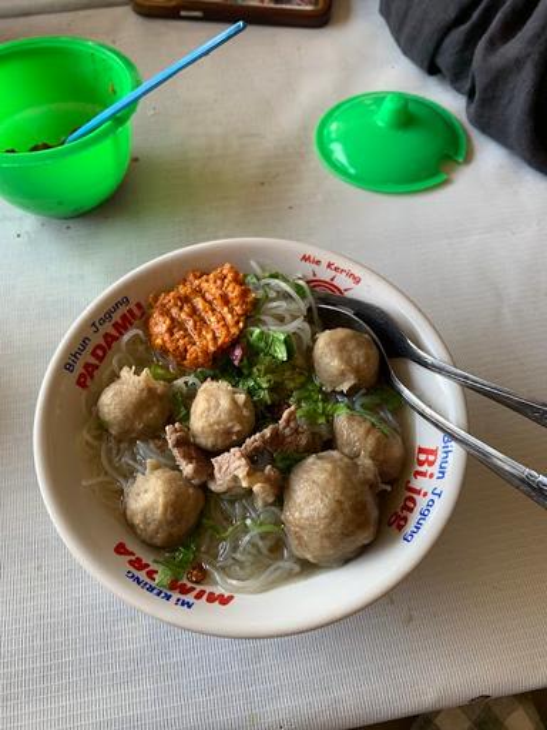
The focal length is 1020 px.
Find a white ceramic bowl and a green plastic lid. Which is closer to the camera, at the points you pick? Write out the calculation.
White ceramic bowl: at (304, 593), depth ≈ 40.5 cm
Green plastic lid: at (389, 141), depth ≈ 58.2 cm
Depths: 40.5 < 58.2
Closer: white ceramic bowl
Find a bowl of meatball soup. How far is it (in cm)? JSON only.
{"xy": [244, 439], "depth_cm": 44.0}
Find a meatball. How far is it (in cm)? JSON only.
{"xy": [331, 506], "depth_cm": 40.2}
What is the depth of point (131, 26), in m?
0.653
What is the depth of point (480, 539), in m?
0.455
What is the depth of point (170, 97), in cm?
62.1
